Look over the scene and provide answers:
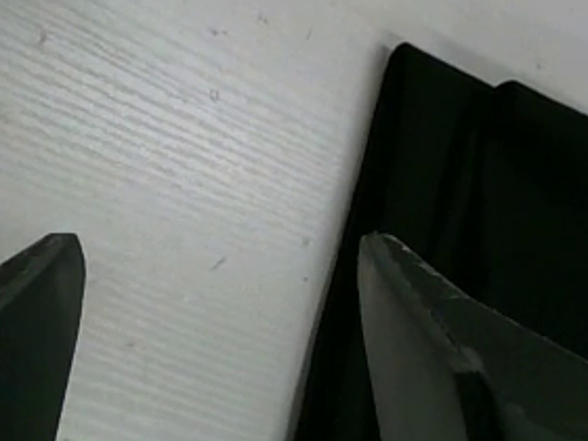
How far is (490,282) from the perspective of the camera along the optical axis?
0.272 meters

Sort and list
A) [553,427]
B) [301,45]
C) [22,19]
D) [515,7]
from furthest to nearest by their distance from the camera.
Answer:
[515,7] > [301,45] > [22,19] > [553,427]

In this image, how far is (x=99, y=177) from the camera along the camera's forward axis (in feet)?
0.661

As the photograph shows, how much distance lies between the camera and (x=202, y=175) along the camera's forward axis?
0.714 ft

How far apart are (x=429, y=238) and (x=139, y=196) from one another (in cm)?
9.5

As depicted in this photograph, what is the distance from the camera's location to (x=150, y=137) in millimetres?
208

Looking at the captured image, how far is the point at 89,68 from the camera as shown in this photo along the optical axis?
198mm

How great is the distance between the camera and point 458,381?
8.5cm

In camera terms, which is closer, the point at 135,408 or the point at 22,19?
the point at 22,19

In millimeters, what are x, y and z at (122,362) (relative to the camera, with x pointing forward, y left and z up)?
(209, 44, -36)

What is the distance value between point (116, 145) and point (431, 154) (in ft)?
0.326

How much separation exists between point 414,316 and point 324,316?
0.453ft

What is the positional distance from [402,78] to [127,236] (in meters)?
0.096

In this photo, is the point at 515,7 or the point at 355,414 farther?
the point at 515,7

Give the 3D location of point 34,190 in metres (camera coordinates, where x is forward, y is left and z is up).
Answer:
(0.193, 0.062, 0.007)

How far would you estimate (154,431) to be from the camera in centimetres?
21.6

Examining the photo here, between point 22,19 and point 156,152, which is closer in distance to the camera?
point 22,19

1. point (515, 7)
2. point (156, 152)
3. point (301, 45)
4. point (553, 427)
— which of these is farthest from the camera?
point (515, 7)

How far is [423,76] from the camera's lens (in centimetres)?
24.8

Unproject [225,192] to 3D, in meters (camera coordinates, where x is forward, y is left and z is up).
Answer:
(0.222, 0.019, 0.008)

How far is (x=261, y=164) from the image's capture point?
0.748 ft

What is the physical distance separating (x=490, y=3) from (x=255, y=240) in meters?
0.119

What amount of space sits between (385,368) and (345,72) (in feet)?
0.429
